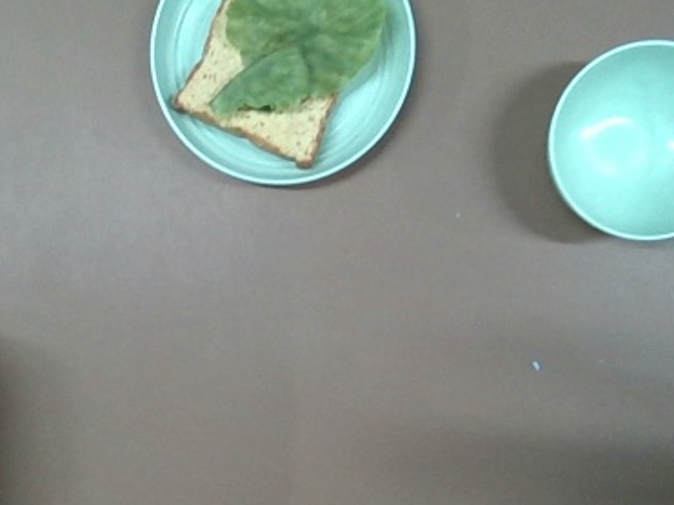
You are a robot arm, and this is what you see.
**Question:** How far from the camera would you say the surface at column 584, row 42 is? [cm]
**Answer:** approx. 56.3 cm

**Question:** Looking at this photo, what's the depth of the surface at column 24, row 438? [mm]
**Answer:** approx. 557 mm

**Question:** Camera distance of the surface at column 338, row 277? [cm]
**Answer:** approx. 56.0 cm

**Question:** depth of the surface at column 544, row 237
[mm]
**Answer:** approx. 561 mm

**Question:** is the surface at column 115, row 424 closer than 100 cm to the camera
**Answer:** yes

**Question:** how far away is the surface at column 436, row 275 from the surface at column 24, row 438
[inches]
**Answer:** approx. 14.4 in

